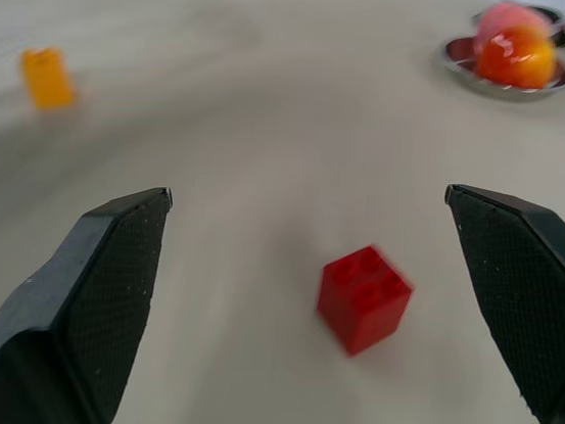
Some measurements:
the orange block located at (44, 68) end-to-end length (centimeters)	4.6
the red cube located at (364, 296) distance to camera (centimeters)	17.8
